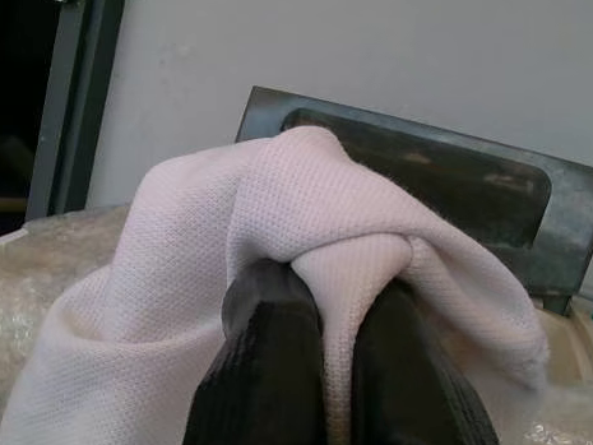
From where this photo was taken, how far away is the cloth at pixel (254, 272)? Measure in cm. around 8.4 centimetres
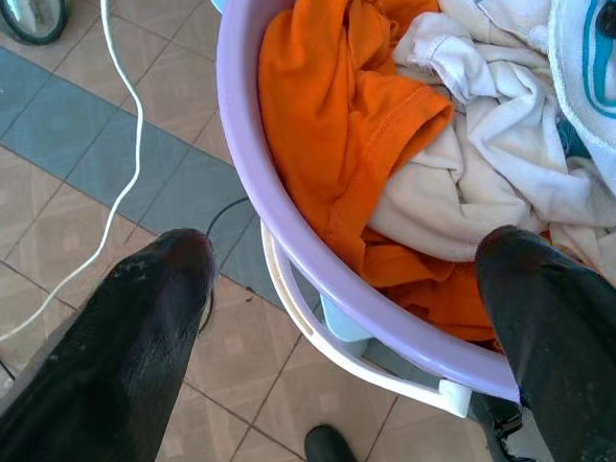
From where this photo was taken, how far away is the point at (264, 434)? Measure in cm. around 72.1 centimetres
